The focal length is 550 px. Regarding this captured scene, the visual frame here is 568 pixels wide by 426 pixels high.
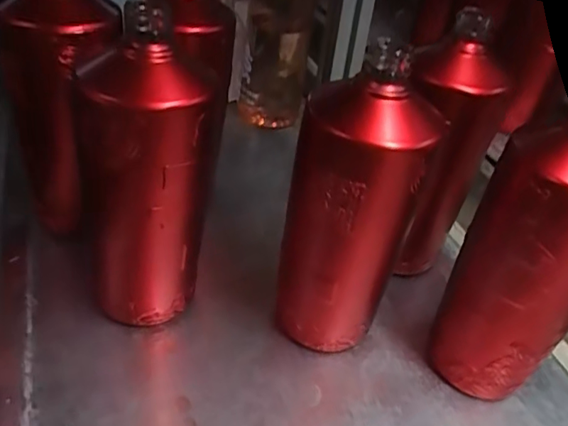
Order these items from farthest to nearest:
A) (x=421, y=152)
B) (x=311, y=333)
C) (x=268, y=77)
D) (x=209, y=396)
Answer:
(x=268, y=77) > (x=311, y=333) > (x=209, y=396) > (x=421, y=152)

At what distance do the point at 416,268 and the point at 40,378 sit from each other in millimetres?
315

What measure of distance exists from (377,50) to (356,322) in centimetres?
19.0

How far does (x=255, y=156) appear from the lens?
0.678m

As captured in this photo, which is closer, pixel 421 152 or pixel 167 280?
pixel 421 152

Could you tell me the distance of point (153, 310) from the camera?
0.394 m

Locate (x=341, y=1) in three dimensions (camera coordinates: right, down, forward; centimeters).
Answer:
(7.1, -25.9, 67.0)

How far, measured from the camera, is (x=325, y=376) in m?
0.396

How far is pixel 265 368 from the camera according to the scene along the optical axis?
391 mm

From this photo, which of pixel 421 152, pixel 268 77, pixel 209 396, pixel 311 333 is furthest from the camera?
pixel 268 77

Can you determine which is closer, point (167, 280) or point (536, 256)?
point (536, 256)

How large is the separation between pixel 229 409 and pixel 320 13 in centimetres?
50.8

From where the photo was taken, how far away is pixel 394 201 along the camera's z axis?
0.332 metres

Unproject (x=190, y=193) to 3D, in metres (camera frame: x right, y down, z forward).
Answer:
(-0.057, -0.012, 0.334)

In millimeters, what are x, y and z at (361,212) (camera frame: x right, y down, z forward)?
(46, 0, 327)

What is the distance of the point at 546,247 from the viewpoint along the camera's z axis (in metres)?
0.318

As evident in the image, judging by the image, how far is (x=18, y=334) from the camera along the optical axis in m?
0.376

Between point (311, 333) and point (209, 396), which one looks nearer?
point (209, 396)

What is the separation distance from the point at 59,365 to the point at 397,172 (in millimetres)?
255

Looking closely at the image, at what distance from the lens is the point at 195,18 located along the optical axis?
42.9 cm

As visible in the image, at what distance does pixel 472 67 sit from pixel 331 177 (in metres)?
0.169

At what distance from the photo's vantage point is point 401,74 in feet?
1.044
